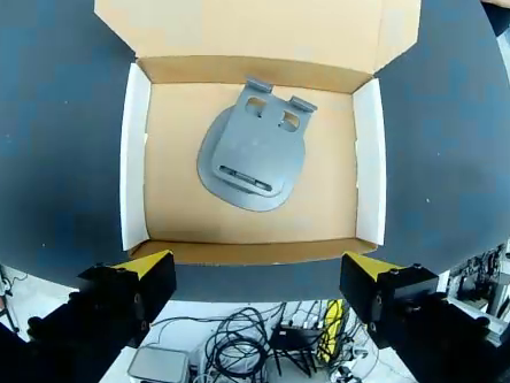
Not the length, the width: how wide is the dark grey metal phone stand (centimetres)? No need to be exact. 8 centimetres
Please report the distance between the lens and the dark grey metal phone stand. Use centimetres. No need to be exact. 17 centimetres
